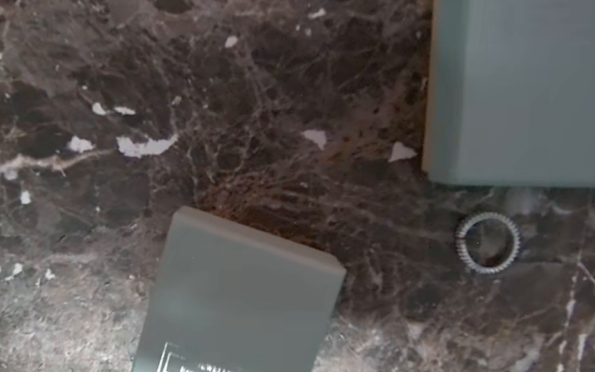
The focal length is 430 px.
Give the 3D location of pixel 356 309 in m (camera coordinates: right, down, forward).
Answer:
(0.019, 0.040, 0.156)

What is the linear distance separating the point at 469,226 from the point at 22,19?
16.4cm

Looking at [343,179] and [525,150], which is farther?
[343,179]

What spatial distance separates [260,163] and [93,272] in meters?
0.070

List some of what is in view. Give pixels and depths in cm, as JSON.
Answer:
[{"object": "mint-green box", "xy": [553, 11], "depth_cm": 12.8}, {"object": "marble table", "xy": [139, 30], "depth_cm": 13.9}]

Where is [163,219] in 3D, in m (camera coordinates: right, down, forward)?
(-0.047, 0.011, 0.145)

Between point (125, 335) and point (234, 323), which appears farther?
point (125, 335)

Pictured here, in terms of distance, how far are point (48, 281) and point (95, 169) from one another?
0.141ft

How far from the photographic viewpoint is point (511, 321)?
16.2 cm

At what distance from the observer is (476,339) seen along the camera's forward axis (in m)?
0.161

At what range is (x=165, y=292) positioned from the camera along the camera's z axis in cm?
11.9

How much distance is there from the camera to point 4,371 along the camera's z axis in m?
0.143

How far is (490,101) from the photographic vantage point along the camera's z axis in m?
0.128

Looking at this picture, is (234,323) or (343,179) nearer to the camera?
(234,323)

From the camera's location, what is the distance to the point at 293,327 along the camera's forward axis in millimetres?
125

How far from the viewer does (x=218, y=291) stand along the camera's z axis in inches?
4.77

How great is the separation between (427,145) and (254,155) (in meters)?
0.055

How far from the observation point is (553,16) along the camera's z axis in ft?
0.420
